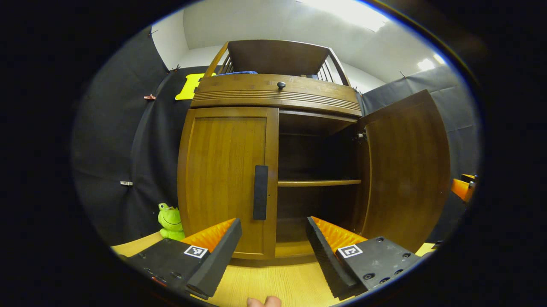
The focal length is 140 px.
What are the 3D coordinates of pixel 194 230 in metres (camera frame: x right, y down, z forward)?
(-0.239, 0.261, 0.304)

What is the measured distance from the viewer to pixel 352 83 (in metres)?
1.231

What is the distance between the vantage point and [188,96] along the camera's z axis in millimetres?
786

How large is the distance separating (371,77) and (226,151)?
2.408 m

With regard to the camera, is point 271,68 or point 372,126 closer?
point 372,126

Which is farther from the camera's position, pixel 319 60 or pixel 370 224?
pixel 319 60

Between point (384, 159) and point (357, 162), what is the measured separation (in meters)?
0.118

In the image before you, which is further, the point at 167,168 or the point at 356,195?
the point at 167,168

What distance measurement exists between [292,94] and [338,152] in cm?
32.9

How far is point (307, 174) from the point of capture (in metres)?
0.729

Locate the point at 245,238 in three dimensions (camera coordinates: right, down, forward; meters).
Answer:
(-0.079, 0.274, 0.320)

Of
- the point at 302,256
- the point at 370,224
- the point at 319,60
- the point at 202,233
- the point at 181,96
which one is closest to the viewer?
the point at 202,233

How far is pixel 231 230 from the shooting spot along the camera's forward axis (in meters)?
0.111

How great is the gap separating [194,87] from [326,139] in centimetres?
103.0

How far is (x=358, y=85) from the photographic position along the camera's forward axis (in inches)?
49.05

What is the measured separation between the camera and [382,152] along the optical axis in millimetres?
272

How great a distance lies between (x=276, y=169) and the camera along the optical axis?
13.74 inches

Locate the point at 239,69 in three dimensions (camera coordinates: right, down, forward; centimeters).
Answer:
(-23.1, -66.7, 74.1)

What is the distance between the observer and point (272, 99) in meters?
0.375

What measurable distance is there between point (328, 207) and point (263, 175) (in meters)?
0.471

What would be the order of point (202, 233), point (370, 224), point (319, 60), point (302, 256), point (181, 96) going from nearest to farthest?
1. point (202, 233)
2. point (370, 224)
3. point (302, 256)
4. point (319, 60)
5. point (181, 96)

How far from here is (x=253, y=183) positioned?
340 mm

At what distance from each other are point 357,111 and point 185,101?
1.046 metres
